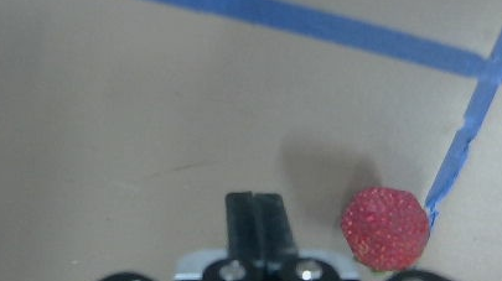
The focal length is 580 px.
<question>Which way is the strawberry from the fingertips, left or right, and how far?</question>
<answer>53 mm right.</answer>
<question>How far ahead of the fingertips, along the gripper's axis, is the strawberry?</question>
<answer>62 mm.</answer>
